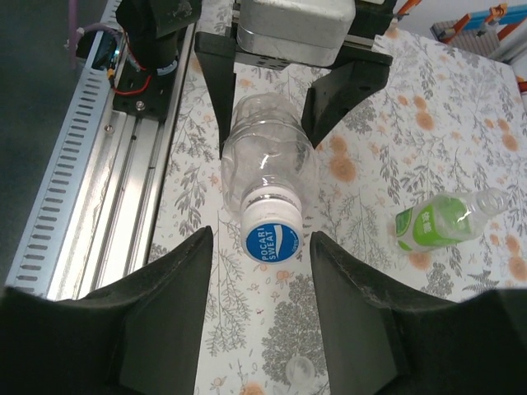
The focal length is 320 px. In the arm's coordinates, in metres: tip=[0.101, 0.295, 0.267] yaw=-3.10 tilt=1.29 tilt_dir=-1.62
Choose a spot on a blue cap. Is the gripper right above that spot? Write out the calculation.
Blue cap: pixel (272, 244)
Going straight down, the gripper lands at: (261, 237)
Error right in the picture ≈ 0.006 m
Error up in the picture ≈ -0.002 m
Picture right, in the arm's axes = (cos(yaw), sin(yaw)) = (cos(-3.10), sin(-3.10)) = (-0.999, -0.042)
Picture up, in the arm's axes = (-sin(yaw), cos(yaw)) = (0.042, -0.999)
Move = error right × picture right + error up × picture up = 0.006 × (-0.999, -0.042) + (-0.002) × (0.042, -0.999) = (-0.006, 0.002) m
Target = tip + move = (0.101, 0.295) + (-0.006, 0.002) = (0.095, 0.297) m
Length of the move = √((-0.006)² + 0.002²) = 0.006 m
Lined up (within 0.02 m)? 0.006 < 0.02, so yes
